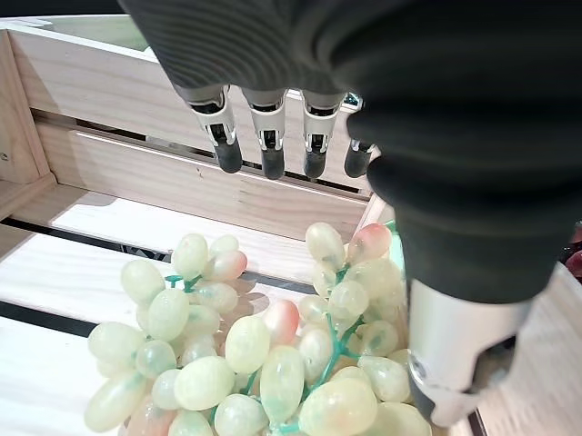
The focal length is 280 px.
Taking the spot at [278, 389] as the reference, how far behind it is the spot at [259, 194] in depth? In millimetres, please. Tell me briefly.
Something like 170 mm.
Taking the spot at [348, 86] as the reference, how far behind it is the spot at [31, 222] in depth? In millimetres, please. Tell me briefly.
Something like 190 mm.
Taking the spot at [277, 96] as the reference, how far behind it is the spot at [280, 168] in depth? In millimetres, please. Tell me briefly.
Something like 57 mm.
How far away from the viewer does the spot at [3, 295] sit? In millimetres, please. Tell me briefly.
About 192 mm from the camera.
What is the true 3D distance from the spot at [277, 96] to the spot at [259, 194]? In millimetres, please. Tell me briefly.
They're about 179 mm apart.
